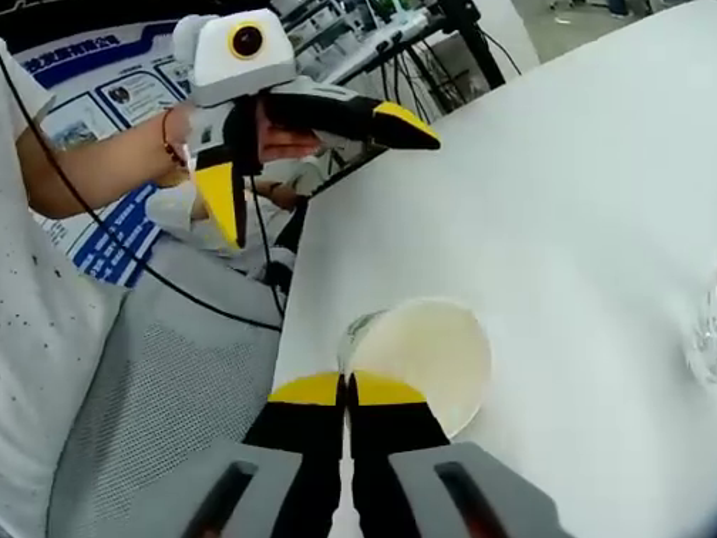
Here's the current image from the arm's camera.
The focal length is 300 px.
- I want to know how far the cup at 427,363 is from the camera. Answer in m.
- The depth of the cup at 427,363 is 0.121 m.
- How far off is the surface at 406,333 from whoever took this picture, in m?
- The surface at 406,333 sits 0.122 m from the camera.
- Of the surface at 286,145 and the surface at 491,289, which one is farther from the camera?
- In terms of distance to the camera, between the surface at 491,289 and the surface at 286,145 the larger belongs to the surface at 286,145.
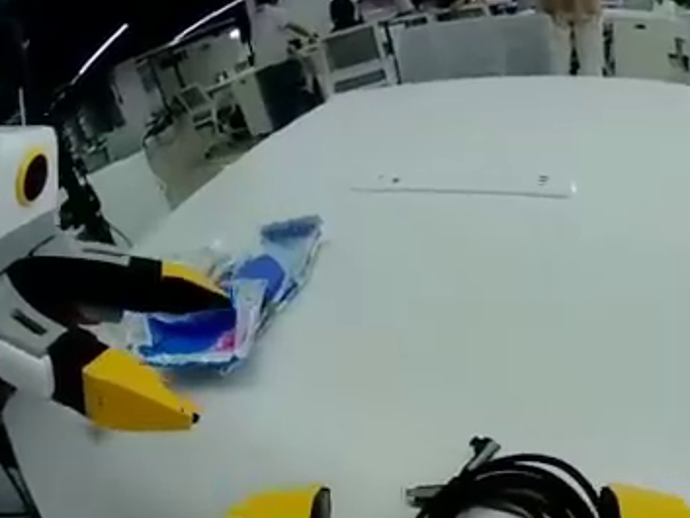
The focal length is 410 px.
- I want to know how far the surface at 350,274 is from the camera. Answer in m.
- The depth of the surface at 350,274 is 0.415 m.
- How far off is the surface at 509,415 from whoever took this picture, in m?
- The surface at 509,415 sits 0.232 m from the camera.
- Of the surface at 444,448 and the surface at 141,325, which one is farther from the camera?
- In terms of distance to the camera, between the surface at 141,325 and the surface at 444,448 the larger belongs to the surface at 141,325.
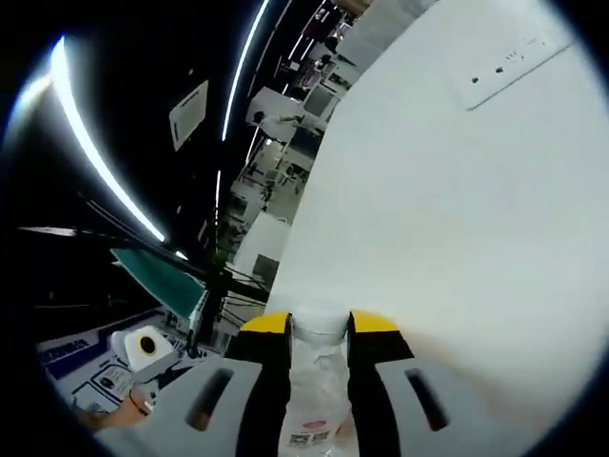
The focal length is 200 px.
- I want to know how far the surface at 265,200 is from the camera. Answer in m.
- The depth of the surface at 265,200 is 5.224 m.
- How far off is the surface at 332,162 from whoever took this picture, in m?
- The surface at 332,162 sits 0.445 m from the camera.
- Of the surface at 301,81 and the surface at 219,172, which one is farther from the camera?
- In terms of distance to the camera, between the surface at 219,172 and the surface at 301,81 the larger belongs to the surface at 219,172.
